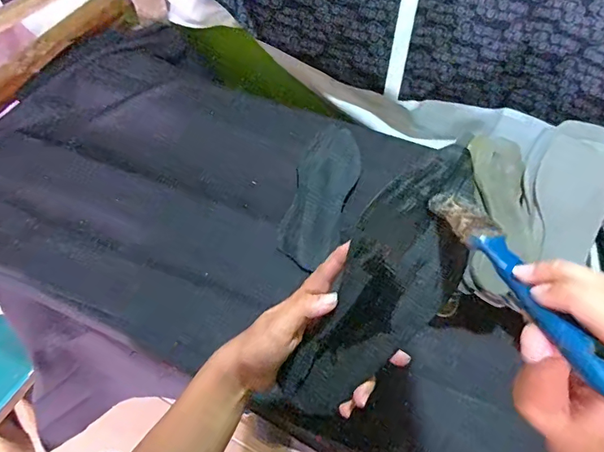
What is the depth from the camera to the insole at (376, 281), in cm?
31.7
